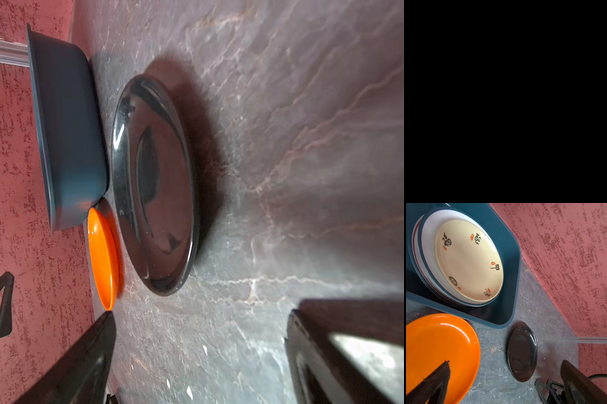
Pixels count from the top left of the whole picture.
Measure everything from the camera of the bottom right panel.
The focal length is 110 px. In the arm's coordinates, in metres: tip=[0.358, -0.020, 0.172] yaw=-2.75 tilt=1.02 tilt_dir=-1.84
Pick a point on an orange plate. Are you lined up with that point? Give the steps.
Orange plate: pixel (424, 356)
Where the gripper would land if it went straight down: (441, 352)
Gap right in the picture ≈ -0.026 m
Gap up in the picture ≈ -0.003 m
Picture right, in the arm's axes = (cos(yaw), sin(yaw)) = (cos(-2.75), sin(-2.75)) = (-0.924, -0.382)
Picture up, in the arm's axes = (-sin(yaw), cos(yaw)) = (0.382, -0.924)
Move = gap right × picture right + gap up × picture up = -0.026 × (-0.924, -0.382) + (-0.003) × (0.382, -0.924) = (0.023, 0.013) m
New position = tip + move = (0.358, -0.020) + (0.023, 0.013) = (0.381, -0.007) m
Length of the move = √(0.023² + 0.013²) = 0.026 m
Lined up (within 0.02 m)? 0.026 ≥ 0.02, so no
